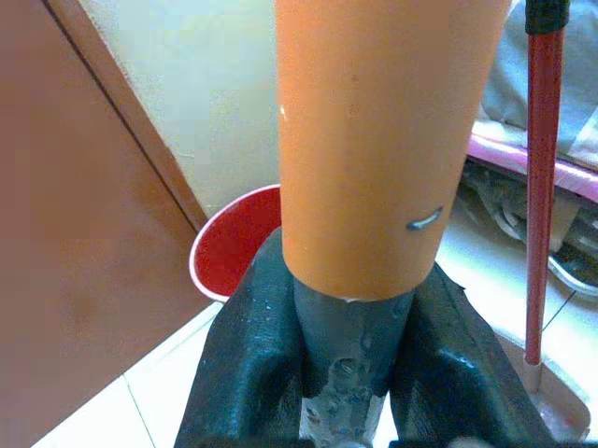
<question>distance camera the point at (485, 103)
Answer in mm.</question>
<answer>693 mm.</answer>
<question>Please tell me whether the orange broom handle at (383, 141) or the point at (84, 413) is farther from the camera.</question>
<answer>The point at (84, 413).</answer>
<question>quick q: the point at (505, 285) under 1000 mm from the cam? Write 1 for yes and 0 for no.</question>
<answer>1</answer>
<question>Depth reading at the point at (179, 309)? Answer in mm.</question>
<answer>955 mm.</answer>
<question>How far does the camera sit from the point at (382, 394)? Answer in mm.</question>
<answer>75 mm.</answer>
